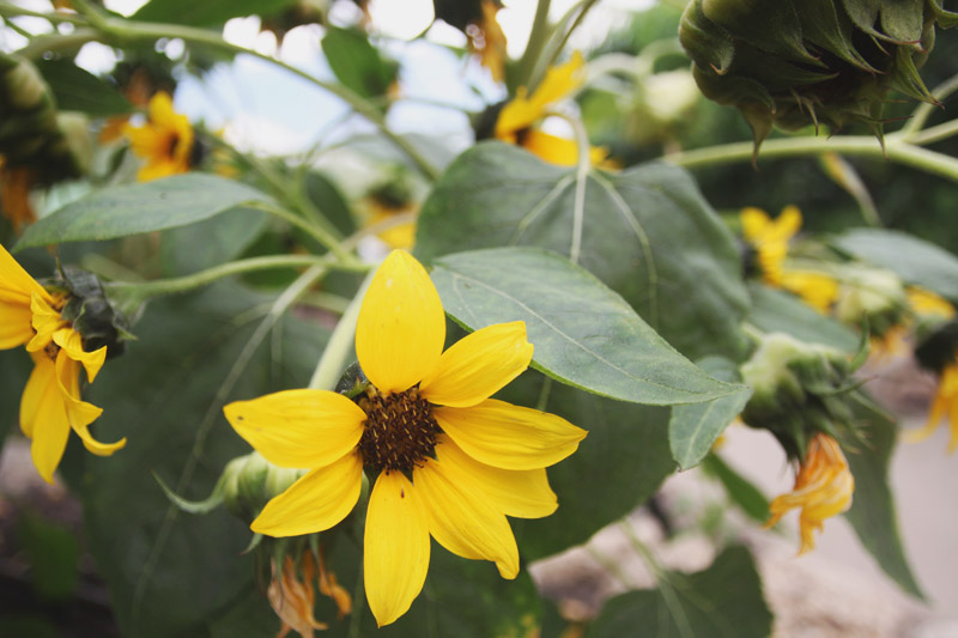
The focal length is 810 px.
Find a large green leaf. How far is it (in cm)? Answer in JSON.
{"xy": [173, 439], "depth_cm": 26.0}
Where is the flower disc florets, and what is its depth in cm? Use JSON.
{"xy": [396, 430], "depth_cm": 17.6}
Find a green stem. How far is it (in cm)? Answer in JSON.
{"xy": [214, 274], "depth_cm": 21.5}
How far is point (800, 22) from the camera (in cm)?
17.9
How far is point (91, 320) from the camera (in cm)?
19.3
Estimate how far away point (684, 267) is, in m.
0.225
